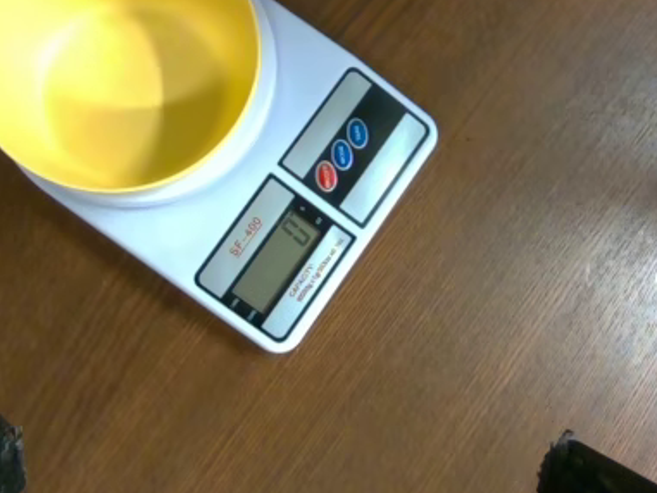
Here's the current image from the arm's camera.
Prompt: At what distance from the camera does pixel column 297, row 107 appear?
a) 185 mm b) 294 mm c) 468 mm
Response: b)

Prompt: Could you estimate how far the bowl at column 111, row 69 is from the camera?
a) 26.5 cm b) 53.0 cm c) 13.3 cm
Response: a)

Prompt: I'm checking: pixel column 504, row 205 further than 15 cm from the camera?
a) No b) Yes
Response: b)

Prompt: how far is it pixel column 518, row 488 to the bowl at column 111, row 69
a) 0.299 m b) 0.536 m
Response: a)

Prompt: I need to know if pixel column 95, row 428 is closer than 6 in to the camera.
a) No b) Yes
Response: a)

